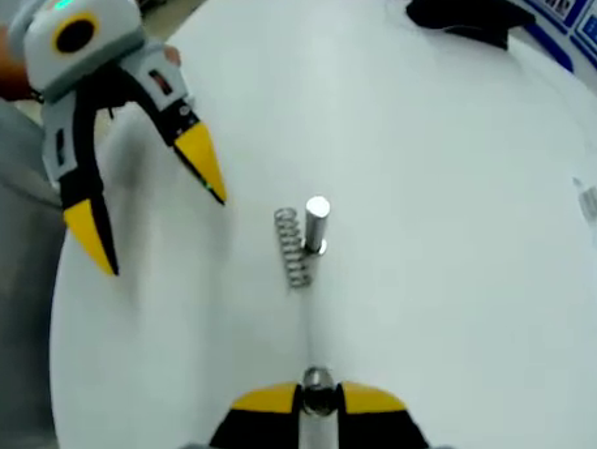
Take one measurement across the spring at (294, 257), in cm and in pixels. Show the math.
True span ≈ 5.5 cm
Edge pixels: (283, 208), (300, 285)
Apparent span = sqrt((300 - 283)^2 + (285 - 208)^2) = 79 px
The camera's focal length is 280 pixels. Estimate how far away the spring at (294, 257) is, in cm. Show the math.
Depth = focal length * true span / apparent span = 280 * 5.5 / 79 = 19.5 cm
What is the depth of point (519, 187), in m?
0.220
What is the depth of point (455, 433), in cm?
14.9
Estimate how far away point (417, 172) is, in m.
0.212
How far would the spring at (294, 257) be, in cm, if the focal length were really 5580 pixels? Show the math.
Depth = focal length * true span / apparent span = 5580 * 5.5 / 79 = 388.5 cm
